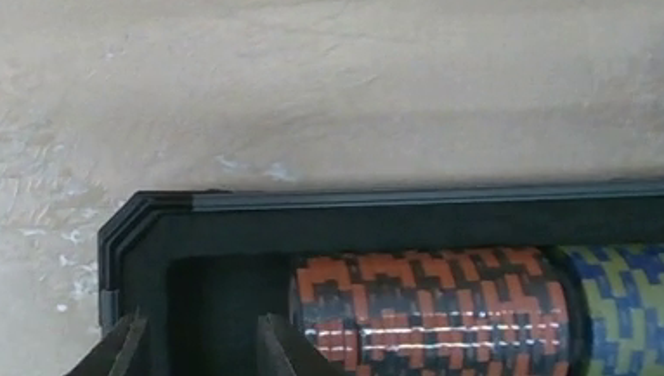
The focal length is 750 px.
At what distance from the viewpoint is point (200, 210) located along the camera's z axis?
8.11 inches

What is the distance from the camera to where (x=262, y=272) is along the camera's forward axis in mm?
223

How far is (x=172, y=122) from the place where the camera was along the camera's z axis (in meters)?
0.256

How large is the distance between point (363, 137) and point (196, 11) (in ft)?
0.240

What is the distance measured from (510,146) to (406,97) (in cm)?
3.9

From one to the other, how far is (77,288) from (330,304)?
102 millimetres

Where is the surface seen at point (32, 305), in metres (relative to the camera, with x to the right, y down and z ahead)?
(-0.103, 0.041, 0.249)

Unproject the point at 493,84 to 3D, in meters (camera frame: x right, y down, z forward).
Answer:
(0.055, -0.036, 0.271)

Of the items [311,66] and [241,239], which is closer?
[241,239]

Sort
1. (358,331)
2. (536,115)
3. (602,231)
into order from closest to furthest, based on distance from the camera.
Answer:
1. (358,331)
2. (602,231)
3. (536,115)

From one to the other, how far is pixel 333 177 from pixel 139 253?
0.270ft

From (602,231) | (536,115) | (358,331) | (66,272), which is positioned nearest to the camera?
(358,331)

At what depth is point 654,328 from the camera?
0.203 m

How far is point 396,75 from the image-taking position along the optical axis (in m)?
0.267

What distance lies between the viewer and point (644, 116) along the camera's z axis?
0.910 ft

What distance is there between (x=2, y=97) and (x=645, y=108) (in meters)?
0.224

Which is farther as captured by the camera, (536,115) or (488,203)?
(536,115)

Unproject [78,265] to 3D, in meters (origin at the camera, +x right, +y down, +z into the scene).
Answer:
(-0.087, 0.027, 0.251)

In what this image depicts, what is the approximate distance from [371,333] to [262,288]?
4.2cm

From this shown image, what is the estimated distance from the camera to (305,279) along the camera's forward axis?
200 mm

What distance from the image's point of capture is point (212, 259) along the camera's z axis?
0.213m

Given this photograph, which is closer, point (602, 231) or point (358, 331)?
point (358, 331)

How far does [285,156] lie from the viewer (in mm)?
261
